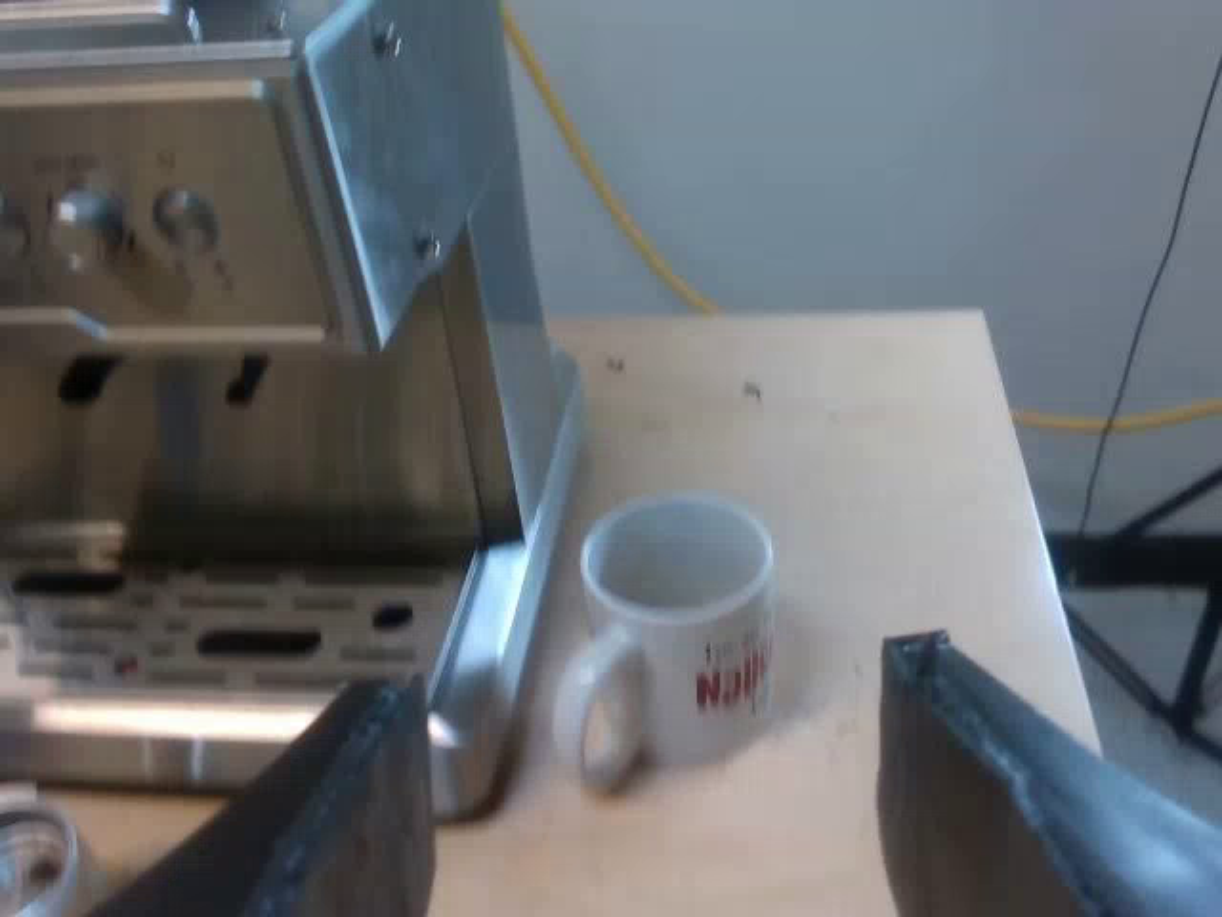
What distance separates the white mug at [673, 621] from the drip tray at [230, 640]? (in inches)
8.1 in.
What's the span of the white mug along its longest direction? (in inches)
4.6 in.
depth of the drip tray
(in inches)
20.7 in.
